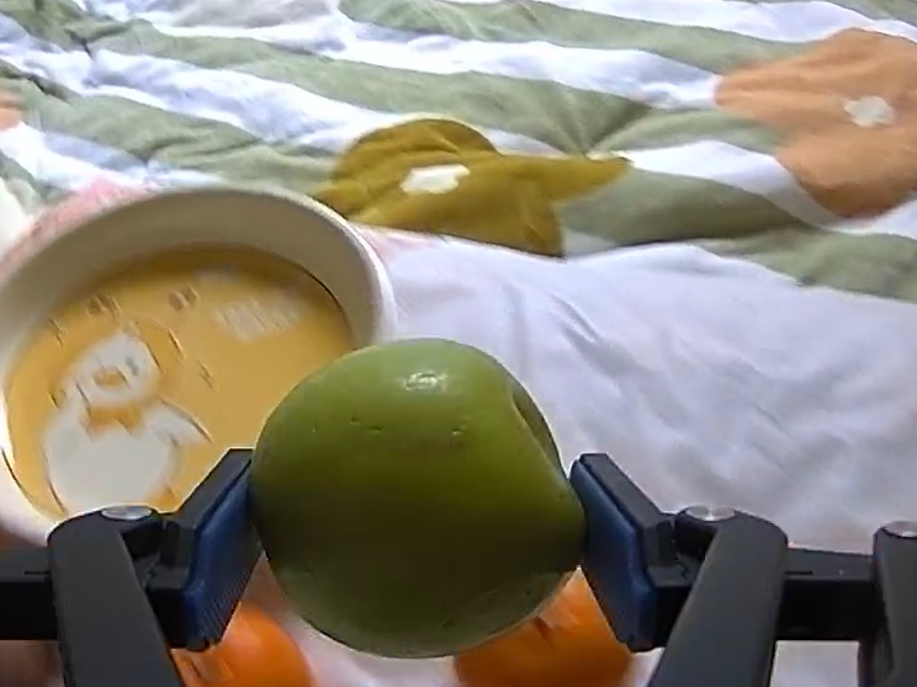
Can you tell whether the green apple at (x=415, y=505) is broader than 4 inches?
No
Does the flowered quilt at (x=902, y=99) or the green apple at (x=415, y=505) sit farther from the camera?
The flowered quilt
